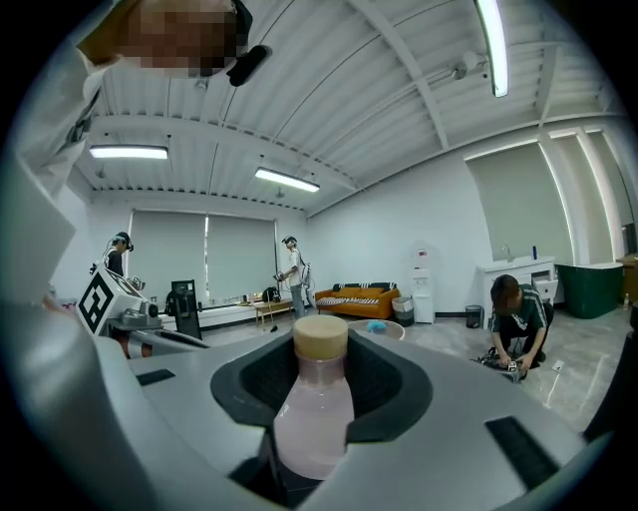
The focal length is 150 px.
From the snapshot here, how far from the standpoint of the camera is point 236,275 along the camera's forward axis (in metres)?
3.327

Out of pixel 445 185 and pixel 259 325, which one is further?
pixel 259 325

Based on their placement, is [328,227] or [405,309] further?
[328,227]

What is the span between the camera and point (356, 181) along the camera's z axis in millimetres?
3095

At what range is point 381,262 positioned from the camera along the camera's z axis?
2.982 metres

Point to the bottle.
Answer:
(316,408)

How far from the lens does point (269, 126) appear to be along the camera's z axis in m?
1.546

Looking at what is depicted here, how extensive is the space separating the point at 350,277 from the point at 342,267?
0.338 m

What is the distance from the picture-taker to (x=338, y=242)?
3.840 meters

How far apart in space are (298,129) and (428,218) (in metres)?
2.467

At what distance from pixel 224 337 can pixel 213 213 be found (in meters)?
2.660

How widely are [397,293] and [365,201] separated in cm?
208.4

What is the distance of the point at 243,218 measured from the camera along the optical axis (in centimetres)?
351.4

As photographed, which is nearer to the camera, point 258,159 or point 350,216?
point 258,159

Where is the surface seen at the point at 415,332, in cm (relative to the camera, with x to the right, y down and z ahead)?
(130.7, 108.0, 179.7)

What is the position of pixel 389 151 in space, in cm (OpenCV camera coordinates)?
(116.3, -182.6, 219.0)

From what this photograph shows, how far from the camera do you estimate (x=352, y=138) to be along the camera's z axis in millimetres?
1879

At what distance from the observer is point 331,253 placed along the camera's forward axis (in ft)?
13.189
